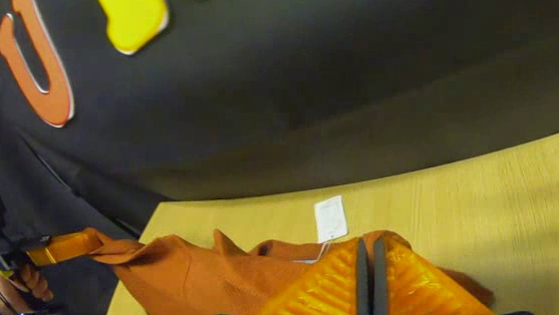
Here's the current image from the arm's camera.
Input: Distance from camera to the point at (x=110, y=100): does it exceed 20 cm?
Output: Yes.
Input: What's the extra depth of the point at (x=146, y=176) beyond the point at (x=380, y=88), in centimetres?
Output: 35.0 cm.
Input: How far is the point at (x=146, y=176) to the point at (x=150, y=41), in centimetres?
Output: 39.0 cm.
Input: The point at (x=146, y=54) — depth, in centimetres?
Output: 34.7 cm.
Input: what is distance between the point at (x=110, y=100) and the point at (x=380, y=88)
(in centimetres)
Output: 40.2 cm.
Input: Of the point at (x=150, y=41) and the point at (x=512, y=16), which one is farther from the camera?
Output: The point at (x=150, y=41).
